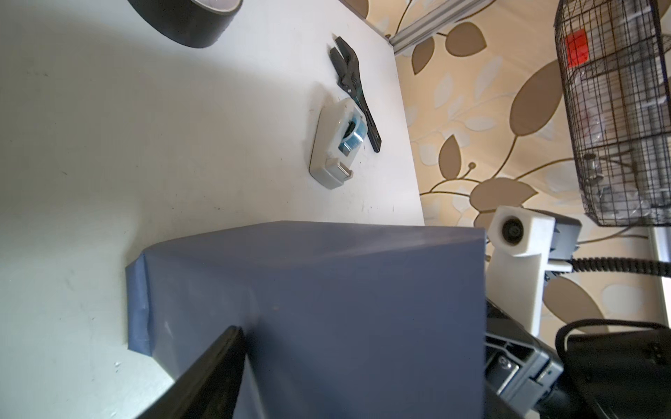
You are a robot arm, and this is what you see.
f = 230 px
### Could you tell me how far apart the point at <237, 54> and the point at <406, 188> really are, in centimeters? Reply in plain English.
approx 43.2 cm

### What is the true 3D distance from the point at <269, 196> to the point at <215, 95>, in centimeters? Reply in plain English.
About 10.8 cm.

### distance the point at <174, 114> and the point at <511, 242>
(in centimeters) Reply in plain English.
29.7 cm or so.

### For this image, determine the depth of the point at <406, 188>. (in centimeters) Reply in plain English.
56.8 cm or so.

### closer to camera: the point at <237, 54> or the point at <511, 242>? Reply in plain English.
The point at <511, 242> is in front.

### How far is the point at <215, 95> from me, looking through this camera, in centimeters? Reply in plain English.
Roughly 23.3 cm.

